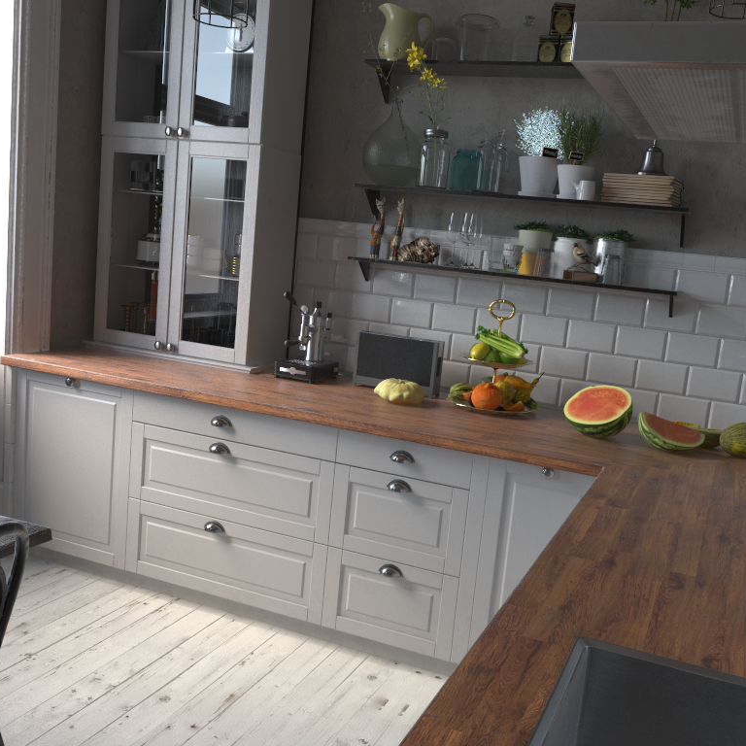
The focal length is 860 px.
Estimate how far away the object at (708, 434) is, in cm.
298.7
